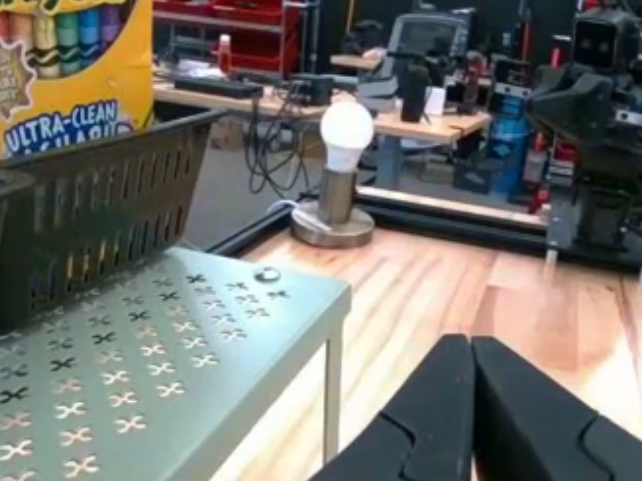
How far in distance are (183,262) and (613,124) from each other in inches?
17.49

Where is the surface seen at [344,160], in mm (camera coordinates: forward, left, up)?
(709, -28, 88)

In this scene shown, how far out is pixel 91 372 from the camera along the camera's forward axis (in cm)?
17.0

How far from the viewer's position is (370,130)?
0.708 metres

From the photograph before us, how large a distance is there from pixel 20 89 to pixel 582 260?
2.149 feet

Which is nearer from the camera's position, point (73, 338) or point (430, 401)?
point (430, 401)

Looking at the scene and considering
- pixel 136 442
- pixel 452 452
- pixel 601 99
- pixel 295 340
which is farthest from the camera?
pixel 601 99

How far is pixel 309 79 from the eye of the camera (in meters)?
2.234

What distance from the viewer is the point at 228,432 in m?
0.157

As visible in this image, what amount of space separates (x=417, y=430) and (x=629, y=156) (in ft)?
2.191

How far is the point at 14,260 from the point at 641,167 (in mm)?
644

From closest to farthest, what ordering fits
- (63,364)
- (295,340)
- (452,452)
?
1. (452,452)
2. (63,364)
3. (295,340)

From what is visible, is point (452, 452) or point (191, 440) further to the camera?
point (191, 440)

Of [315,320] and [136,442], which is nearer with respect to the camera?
[136,442]

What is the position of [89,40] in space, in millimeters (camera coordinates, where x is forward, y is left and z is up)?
(196, 66, 58)

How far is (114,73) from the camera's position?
0.686 ft

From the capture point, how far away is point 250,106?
2133 millimetres

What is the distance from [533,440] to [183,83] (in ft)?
7.849

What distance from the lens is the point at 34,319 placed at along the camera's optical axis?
19.0 cm

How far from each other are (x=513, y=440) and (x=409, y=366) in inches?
16.49

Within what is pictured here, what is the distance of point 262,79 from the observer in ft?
8.369

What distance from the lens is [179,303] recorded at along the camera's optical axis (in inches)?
8.27

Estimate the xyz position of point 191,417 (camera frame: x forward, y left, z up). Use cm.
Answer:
(15.4, 3.0, -4.2)
